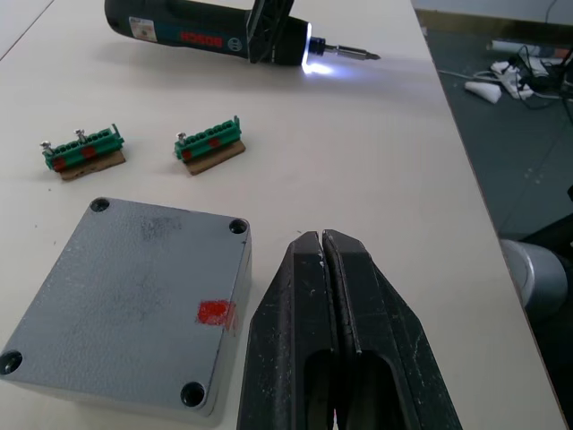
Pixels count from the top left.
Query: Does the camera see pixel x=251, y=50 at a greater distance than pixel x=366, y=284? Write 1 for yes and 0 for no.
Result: 1
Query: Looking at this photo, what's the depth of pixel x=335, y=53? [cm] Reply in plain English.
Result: Maybe 32.6 centimetres.
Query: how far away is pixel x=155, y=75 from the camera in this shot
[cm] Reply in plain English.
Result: I'd estimate 29.0 centimetres.
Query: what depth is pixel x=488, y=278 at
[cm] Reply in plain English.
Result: That's 21.1 centimetres.
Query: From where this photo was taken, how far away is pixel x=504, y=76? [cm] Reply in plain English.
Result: 140.1 centimetres or so.
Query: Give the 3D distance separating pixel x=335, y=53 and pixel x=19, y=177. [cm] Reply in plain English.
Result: Estimated: 27.1 centimetres.
